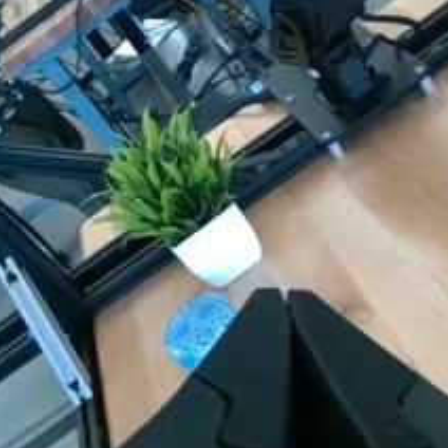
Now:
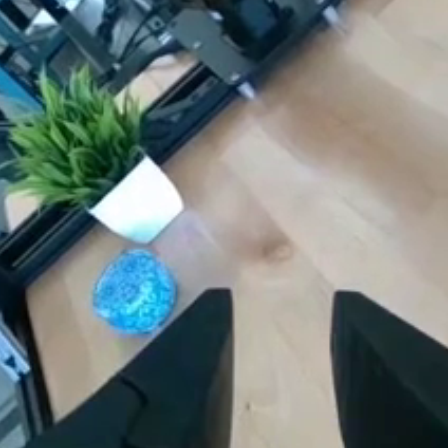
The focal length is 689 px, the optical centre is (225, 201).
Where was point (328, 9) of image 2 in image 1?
[426, 79]
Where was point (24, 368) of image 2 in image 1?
[86, 394]
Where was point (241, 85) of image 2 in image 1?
[332, 144]
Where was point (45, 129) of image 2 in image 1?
[141, 166]
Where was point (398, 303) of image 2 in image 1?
out of view
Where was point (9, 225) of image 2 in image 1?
[84, 250]
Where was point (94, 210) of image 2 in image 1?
[176, 249]
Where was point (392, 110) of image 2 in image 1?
out of view
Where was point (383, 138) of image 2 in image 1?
out of view
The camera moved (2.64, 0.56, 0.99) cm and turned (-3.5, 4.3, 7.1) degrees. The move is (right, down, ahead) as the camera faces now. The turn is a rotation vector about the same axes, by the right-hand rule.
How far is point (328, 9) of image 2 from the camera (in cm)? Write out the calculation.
In image 1: (426, 79)
Lens distortion: small
With the camera's turn undone = (426, 79) rotated by (3.5, -4.3, -7.1) degrees = (354, 17)
Disparity in x = 354 - 328 = 26 px
Pixels from centre = 354 - 225 = 129 px
Depth = (focal length · move right - pixels from centre · move ahead) / disparity = (689 · 2.64 - 129 · 0.99) / 26 = (1818.96 - 127.71) / 26 = 1691.25 / 26 = 65.0 cm
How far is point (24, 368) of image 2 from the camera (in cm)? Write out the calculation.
In image 1: (86, 394)
Lens distortion: small
With the camera's turn undone = (86, 394) rotated by (3.5, -4.3, -7.1) degrees = (57, 371)
Disparity in x = 57 - 24 = 33 px
Pixels from centre = 57 - 225 = -168 px
Depth = (focal length · move right - pixels from centre · move ahead) / disparity = (689 · 2.64 - (-168) · 0.99) / 33 = (1818.96 - (-166.32)) / 33 = 1985.28 / 33 = 60.2 cm
